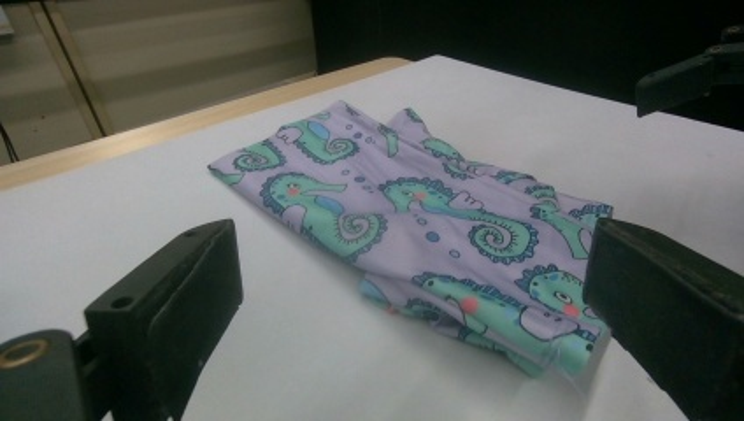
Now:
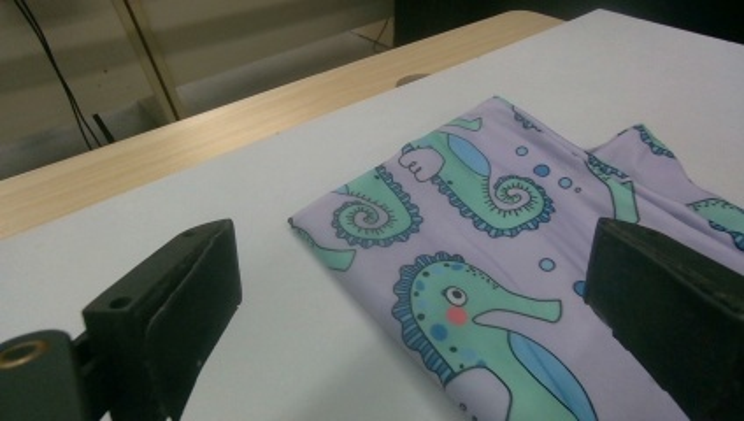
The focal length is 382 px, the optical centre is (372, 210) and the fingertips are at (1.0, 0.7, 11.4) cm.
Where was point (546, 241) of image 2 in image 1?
[348, 163]
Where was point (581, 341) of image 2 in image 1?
[351, 196]
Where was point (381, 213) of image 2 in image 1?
[262, 159]
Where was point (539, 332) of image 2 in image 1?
[332, 195]
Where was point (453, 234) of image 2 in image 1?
[300, 164]
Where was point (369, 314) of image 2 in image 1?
[248, 200]
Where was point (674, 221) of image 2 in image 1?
[412, 149]
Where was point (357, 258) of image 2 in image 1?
[244, 176]
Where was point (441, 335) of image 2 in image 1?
[281, 197]
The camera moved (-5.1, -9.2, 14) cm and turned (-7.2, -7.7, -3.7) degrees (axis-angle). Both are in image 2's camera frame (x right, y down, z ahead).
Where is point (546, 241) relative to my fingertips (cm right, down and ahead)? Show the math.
Same point in image 1: (348, 163)
Lens distortion: small
Corrected for the turn = (348, 163) rotated by (7.2, 7.7, 3.7) degrees = (404, 113)
Shift in x = 404 - 546 = -142 px
Pixels from centre = 404 - 372 = 32 px
Depth = (focal length * move right - pixels from centre * move ahead) / shift = (382 * (-5.1) - 32 * 14) / (-142) = (-1948.2 - 448) / (-142) = -2396.2 / (-142) = 16.9 cm
Right of the camera = (x - centre x) * depth / focal length = (546 - 372) * 16.9 / 382 = 7.7 cm
Down from the camera = (y - centre y) * depth / focal length = (241 - 210) * 16.9 / 382 = 1.4 cm
Offset = (right, down, depth) - fingertips = (7.7, 1.4, 16.9) - (1.0, 0.7, 11.4) = (6.7, 0.7, 5.5) cm
Between the fingers? no
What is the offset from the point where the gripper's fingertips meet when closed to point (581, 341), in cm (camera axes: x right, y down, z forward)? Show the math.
Same point in image 1: (351, 196)
Lens distortion: small
Corrected for the turn = (351, 196) rotated by (7.2, 7.7, 3.7) degrees = (405, 148)
Shift in y = 148 - 341 = -193 px
Pixels from centre = 148 - 210 = -62 px
Depth = (focal length * move down - pixels from centre * move ahead) / shift = (382 * (-9.2) - (-62) * 14) / (-193) = (-3514.4 - (-868)) / (-193) = -2646.4 / (-193) = 13.7 cm
Right of the camera = (x - centre x) * depth / focal length = (581 - 372) * 13.7 / 382 = 7.5 cm
Down from the camera = (y - centre y) * depth / focal length = (341 - 210) * 13.7 / 382 = 4.7 cm
Offset = (right, down, depth) - fingertips = (7.5, 4.7, 13.7) - (1.0, 0.7, 11.4) = (6.5, 4.0, 2.3) cm
Between the fingers? no
